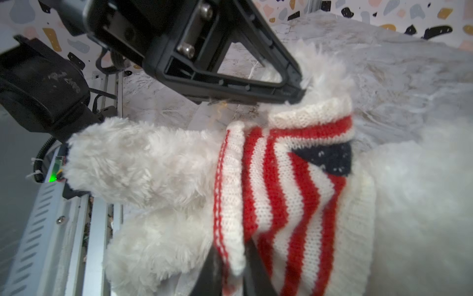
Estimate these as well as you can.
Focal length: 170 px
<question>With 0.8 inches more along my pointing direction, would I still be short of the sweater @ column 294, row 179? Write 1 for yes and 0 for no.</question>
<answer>0</answer>
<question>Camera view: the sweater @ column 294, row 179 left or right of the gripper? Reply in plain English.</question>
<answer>Pretty sure it's right.</answer>
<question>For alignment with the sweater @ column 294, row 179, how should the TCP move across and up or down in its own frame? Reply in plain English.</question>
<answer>It's 1.3 inches right and 1.3 inches up.</answer>
